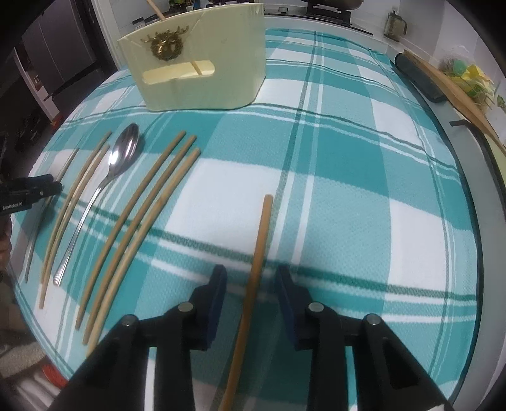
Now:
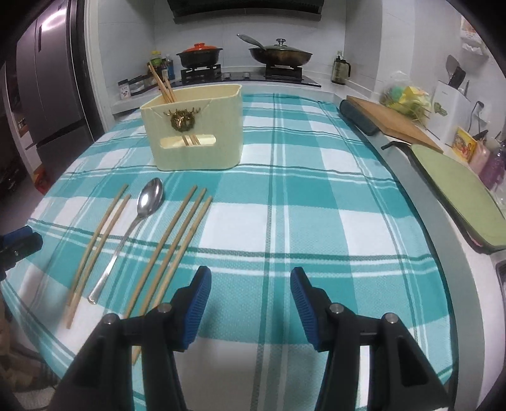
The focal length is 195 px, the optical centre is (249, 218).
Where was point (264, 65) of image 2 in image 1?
[305, 5]
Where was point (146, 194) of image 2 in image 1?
[118, 147]
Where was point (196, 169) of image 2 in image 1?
[193, 109]
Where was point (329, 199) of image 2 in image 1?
[377, 178]
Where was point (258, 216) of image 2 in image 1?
[262, 187]
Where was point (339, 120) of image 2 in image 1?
[394, 75]
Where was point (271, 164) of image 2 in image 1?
[299, 108]
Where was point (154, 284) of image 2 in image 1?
[107, 276]
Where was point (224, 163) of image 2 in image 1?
[228, 100]
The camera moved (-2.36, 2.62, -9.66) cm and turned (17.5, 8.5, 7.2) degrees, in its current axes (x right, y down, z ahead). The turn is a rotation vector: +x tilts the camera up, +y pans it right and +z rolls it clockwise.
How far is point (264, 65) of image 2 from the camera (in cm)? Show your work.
In image 1: (305, 5)
Lens distortion: too large to triangulate
Depth ≈ 96.9 cm
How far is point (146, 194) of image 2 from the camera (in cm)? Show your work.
In image 1: (118, 147)
Lens distortion: too large to triangulate
Depth ≈ 25.1 cm
